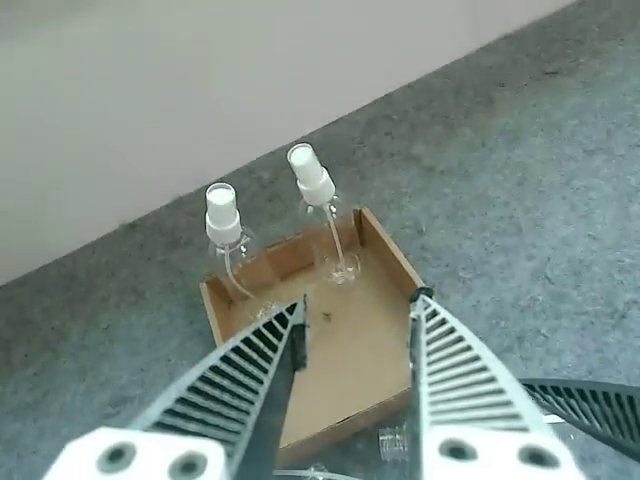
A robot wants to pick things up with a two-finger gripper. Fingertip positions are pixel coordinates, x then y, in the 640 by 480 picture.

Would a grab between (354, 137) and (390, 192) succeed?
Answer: No

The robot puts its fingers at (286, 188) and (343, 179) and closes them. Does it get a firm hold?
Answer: Yes

